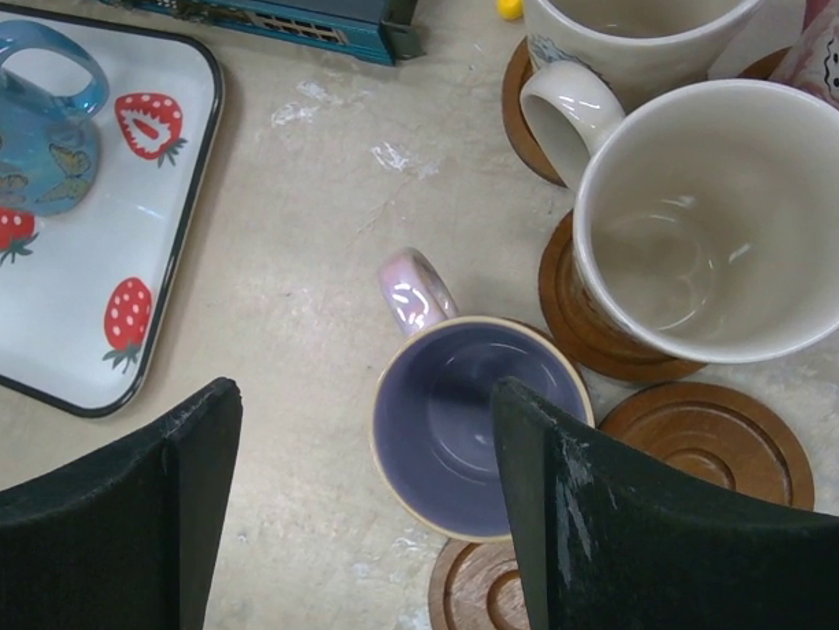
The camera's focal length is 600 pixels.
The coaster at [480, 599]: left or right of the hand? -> Right
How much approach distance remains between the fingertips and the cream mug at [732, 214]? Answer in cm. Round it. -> 12 cm
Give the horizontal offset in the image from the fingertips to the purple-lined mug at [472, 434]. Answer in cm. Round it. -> 6 cm to the right
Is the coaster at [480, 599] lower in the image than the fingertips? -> Yes
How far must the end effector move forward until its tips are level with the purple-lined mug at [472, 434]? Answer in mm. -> 77 mm
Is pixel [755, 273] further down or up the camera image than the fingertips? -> Up
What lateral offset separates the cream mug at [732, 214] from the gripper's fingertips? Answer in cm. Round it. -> 16 cm to the right
